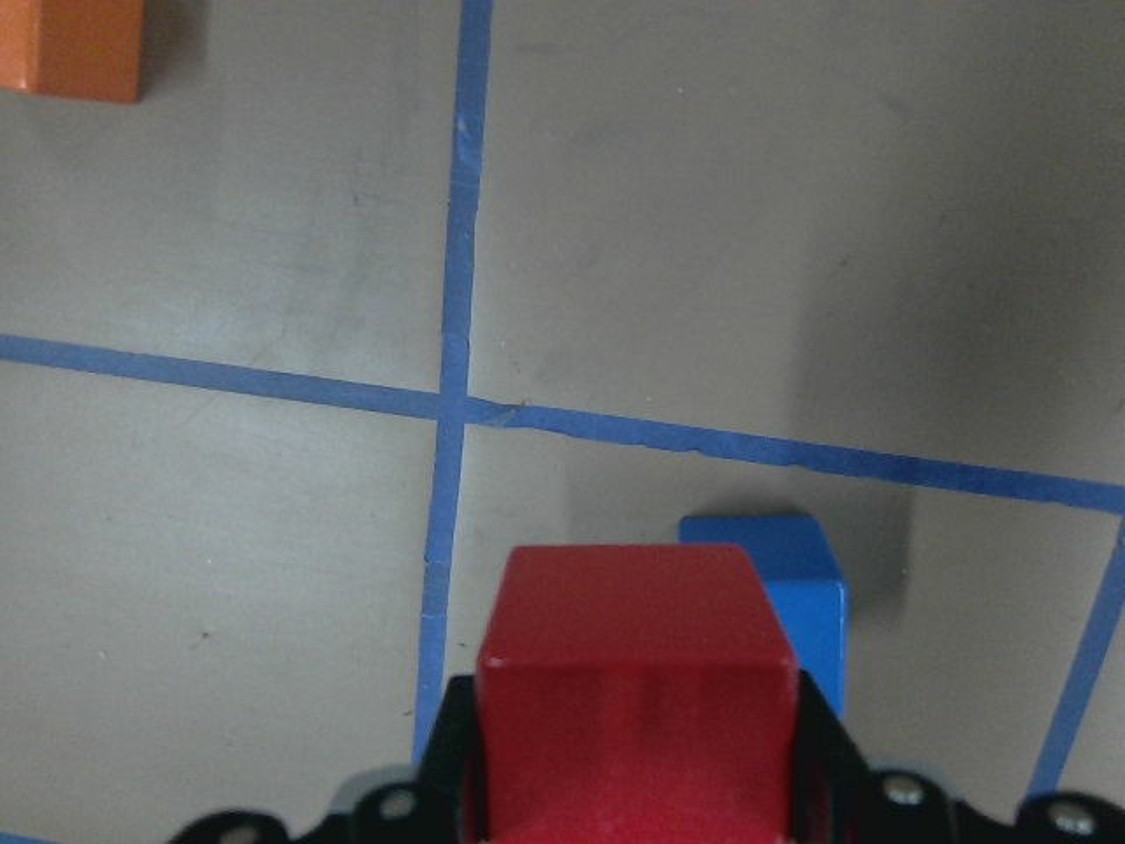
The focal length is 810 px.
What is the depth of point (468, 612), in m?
0.312
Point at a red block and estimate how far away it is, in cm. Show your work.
Location: (638, 667)
Endpoints: (477, 694), (797, 694)
Size in pixels = 797 − 477 = 320 px
True size ≈ 5.0 cm
Depth = focal length × true size / size in pixels = 810 × 5.0 / 320 = 12.7 cm
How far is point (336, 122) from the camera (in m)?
0.265
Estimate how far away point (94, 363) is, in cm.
29.9
